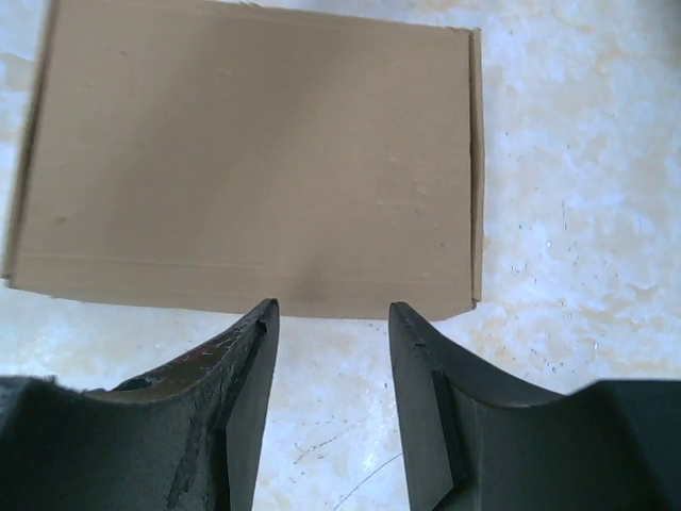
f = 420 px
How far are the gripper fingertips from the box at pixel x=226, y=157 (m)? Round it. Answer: 0.13 m
